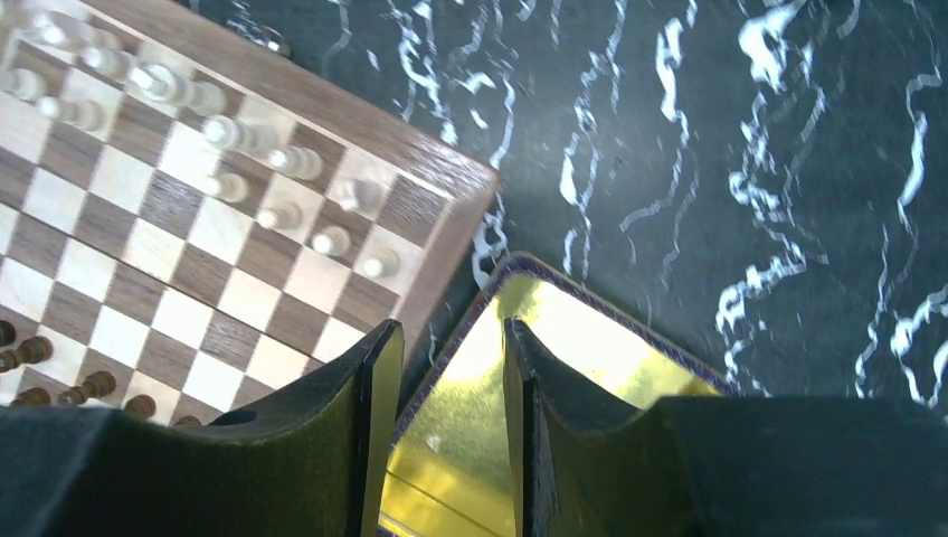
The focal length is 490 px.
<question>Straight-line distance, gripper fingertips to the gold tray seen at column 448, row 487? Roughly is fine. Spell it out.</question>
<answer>Two hundred seven millimetres</answer>
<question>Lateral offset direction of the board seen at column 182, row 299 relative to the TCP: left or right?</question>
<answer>Left</answer>
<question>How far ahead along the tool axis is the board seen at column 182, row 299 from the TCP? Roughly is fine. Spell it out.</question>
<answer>Eighty-eight millimetres</answer>
